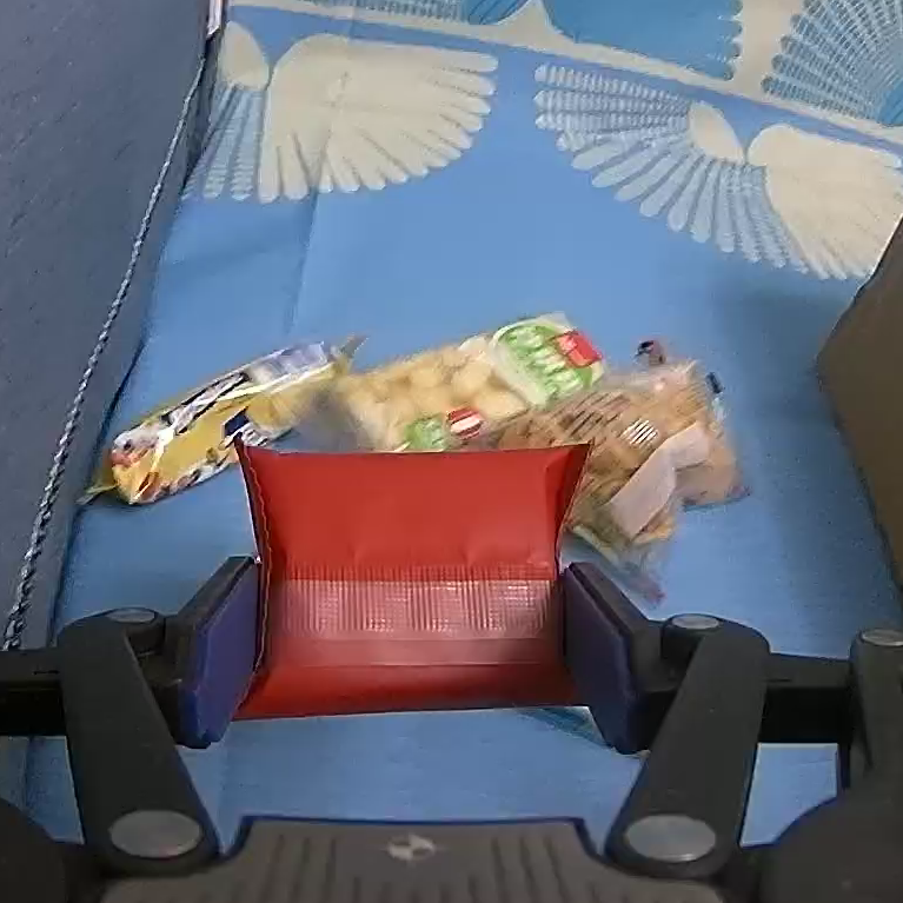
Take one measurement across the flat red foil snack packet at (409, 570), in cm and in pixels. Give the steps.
Physical size: about 4.4 cm
Endpoints: (409, 453), (411, 710)
Size in the image = sqrt((411 - 409)^2 + (710 - 453)^2) = 257 px
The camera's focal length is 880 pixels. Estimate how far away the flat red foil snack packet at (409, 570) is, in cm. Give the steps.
Distance from the camera = focal length * physical size / size in the image = 880 * 4.4 / 257 = 15.1 cm
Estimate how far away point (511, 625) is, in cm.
13.9
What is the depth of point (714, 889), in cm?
5.4
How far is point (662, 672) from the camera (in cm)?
9.7
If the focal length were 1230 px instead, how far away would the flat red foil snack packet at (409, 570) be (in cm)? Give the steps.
Distance from the camera = focal length * physical size / size in the image = 1230 * 4.4 / 257 = 21.1 cm
